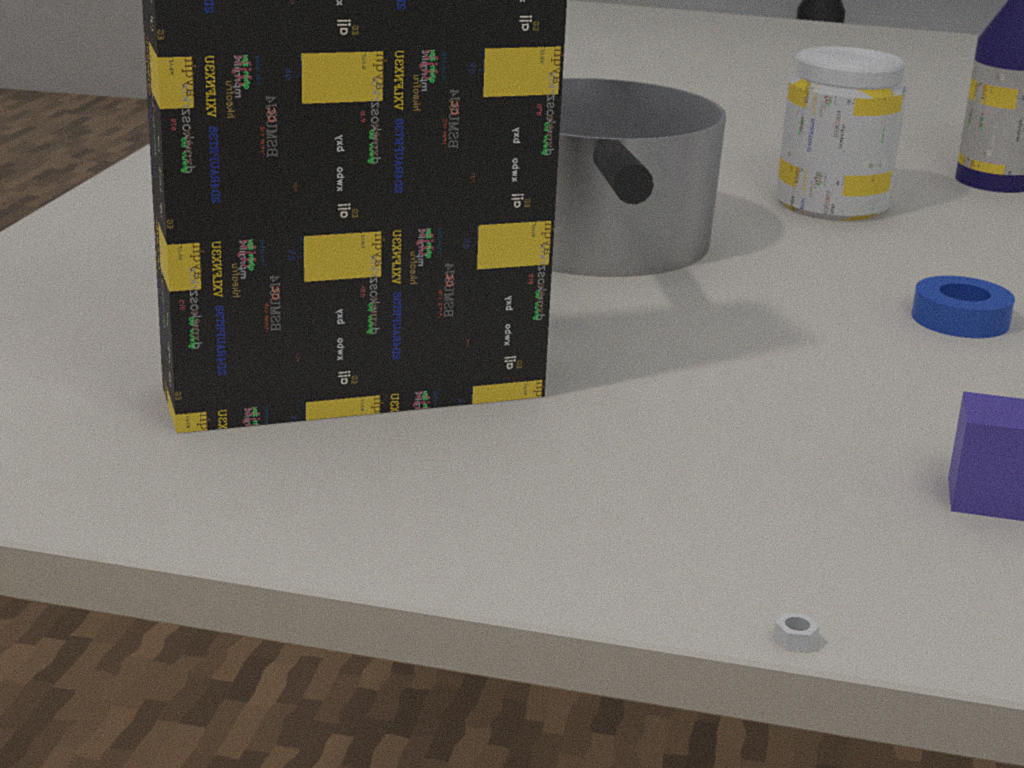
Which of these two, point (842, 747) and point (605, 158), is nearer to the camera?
point (605, 158)

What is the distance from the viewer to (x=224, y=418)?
31.94 inches

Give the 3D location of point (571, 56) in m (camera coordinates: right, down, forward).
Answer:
(0.063, -0.348, 1.667)

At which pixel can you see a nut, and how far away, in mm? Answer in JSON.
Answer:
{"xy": [796, 632], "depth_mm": 645}

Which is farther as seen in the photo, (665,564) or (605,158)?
(605,158)

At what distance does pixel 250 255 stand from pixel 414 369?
0.111m

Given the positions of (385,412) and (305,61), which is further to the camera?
(385,412)

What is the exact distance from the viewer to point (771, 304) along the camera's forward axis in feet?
3.330

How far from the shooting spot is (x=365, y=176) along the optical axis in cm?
78.2

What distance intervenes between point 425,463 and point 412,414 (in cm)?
5.8

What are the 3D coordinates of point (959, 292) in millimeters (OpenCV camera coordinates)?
(289, -59, 1013)

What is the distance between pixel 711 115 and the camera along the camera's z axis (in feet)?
3.639

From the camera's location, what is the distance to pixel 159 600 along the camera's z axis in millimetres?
694

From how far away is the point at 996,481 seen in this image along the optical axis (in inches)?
29.71

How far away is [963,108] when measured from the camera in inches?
60.17

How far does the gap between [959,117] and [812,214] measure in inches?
15.33

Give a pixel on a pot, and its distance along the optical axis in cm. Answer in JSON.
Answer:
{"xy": [673, 163], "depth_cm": 102.7}

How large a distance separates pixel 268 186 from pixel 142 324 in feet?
0.680

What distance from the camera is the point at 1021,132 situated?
1250 mm
